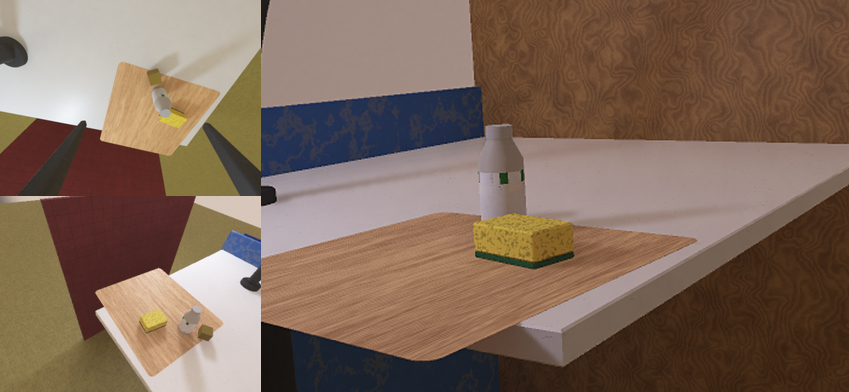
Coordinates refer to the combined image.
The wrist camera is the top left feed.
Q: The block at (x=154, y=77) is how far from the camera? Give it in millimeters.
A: The camera is 374 mm from the block at (x=154, y=77).
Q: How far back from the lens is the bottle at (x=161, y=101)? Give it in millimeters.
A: Looks like 354 mm.
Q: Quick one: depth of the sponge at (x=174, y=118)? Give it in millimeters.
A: Roughly 459 mm.
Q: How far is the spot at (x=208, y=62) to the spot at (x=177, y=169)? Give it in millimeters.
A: Estimated: 2376 mm.
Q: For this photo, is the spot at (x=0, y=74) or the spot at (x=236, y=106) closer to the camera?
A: Looks like the spot at (x=0, y=74).
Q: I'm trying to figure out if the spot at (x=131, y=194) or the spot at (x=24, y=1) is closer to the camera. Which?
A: Looks like the spot at (x=24, y=1).
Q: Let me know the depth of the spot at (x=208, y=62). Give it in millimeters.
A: Looks like 382 mm.
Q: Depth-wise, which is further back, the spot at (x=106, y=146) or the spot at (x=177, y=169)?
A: I think the spot at (x=177, y=169).
